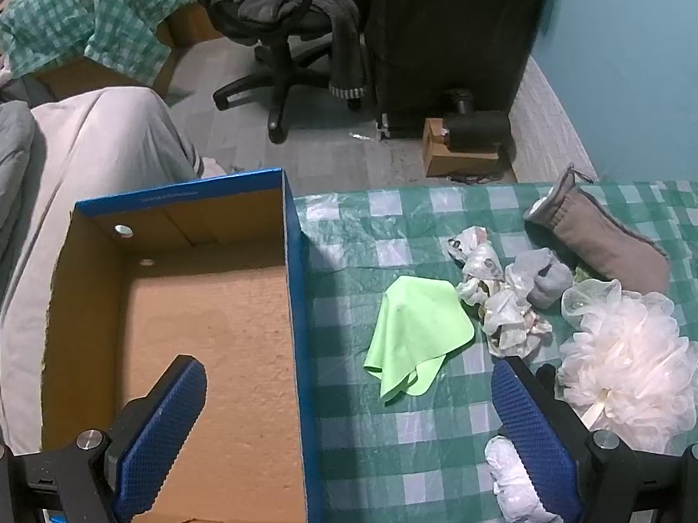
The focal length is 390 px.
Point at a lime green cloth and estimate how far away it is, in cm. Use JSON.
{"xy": [419, 331], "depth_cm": 34.0}
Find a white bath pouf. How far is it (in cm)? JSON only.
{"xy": [632, 369], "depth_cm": 22.8}
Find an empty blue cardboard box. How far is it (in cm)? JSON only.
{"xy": [296, 331], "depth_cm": 28.1}
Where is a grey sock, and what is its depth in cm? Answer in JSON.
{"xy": [548, 278], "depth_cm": 33.9}
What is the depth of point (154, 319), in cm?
37.5
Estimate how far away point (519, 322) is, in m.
0.321
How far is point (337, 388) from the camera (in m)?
0.348
